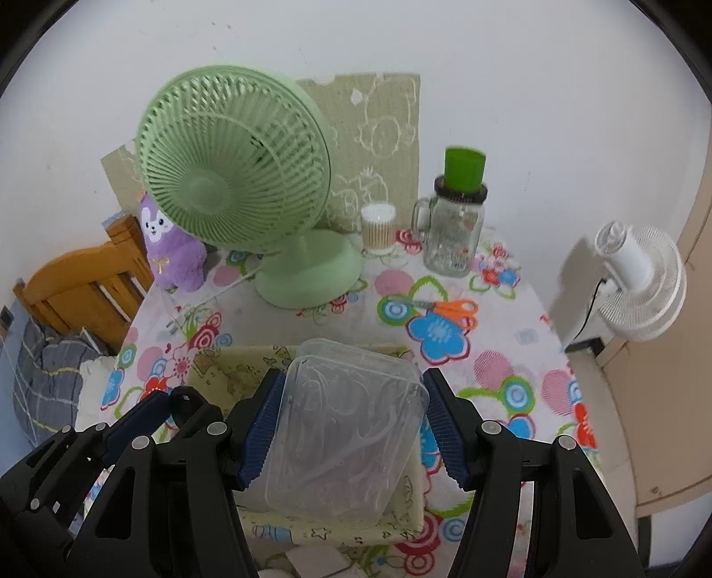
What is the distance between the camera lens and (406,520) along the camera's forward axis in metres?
0.13

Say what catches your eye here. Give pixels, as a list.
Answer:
- clear plastic box (347, 427)

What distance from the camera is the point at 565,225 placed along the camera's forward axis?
0.49 m

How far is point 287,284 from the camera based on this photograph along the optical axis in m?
0.40

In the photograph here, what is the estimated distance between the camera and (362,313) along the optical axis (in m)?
0.37

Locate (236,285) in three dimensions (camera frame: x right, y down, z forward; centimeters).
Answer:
(-19.8, -3.2, 43.3)

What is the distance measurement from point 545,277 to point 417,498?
27.58 inches

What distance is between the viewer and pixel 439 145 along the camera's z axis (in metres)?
0.38

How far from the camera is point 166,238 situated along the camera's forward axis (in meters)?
0.37

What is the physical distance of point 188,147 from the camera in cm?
17.1

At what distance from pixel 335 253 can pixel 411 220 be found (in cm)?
16.5

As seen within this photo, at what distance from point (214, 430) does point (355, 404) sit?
5.7cm

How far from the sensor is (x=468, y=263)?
1.209ft

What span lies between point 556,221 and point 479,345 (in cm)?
42.0

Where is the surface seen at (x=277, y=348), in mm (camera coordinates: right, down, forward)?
(-66, 38, 227)

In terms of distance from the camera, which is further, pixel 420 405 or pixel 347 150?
pixel 347 150

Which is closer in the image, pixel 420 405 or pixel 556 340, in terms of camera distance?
pixel 420 405

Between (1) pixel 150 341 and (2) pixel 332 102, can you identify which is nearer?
(2) pixel 332 102
